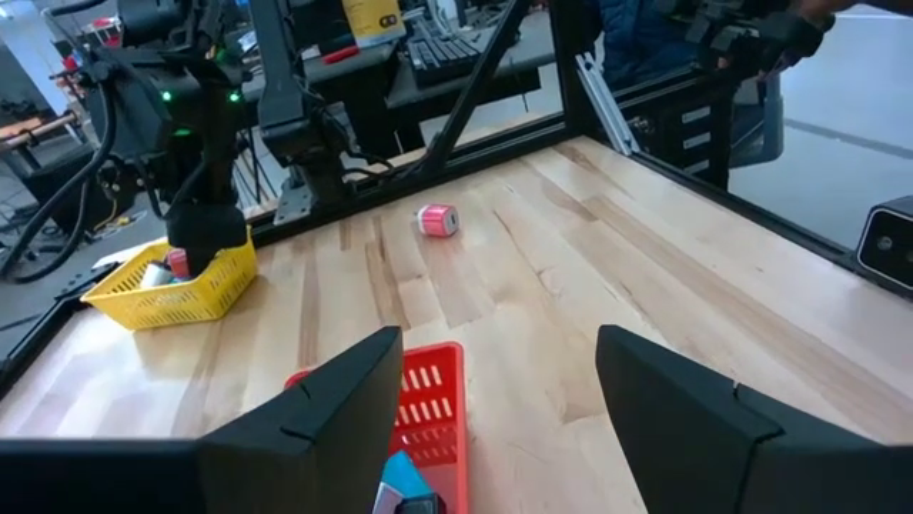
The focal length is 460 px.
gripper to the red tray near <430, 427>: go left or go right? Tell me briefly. Confirmed: left.
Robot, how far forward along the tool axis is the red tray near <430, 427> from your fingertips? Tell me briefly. Looks like 14.3 centimeters.
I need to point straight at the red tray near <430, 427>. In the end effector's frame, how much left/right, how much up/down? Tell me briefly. Go 3.0 centimeters to the left and 14.4 centimeters down.
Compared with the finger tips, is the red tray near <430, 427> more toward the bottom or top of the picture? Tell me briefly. The red tray near <430, 427> is nearer the bottom of the picture than the finger tips.
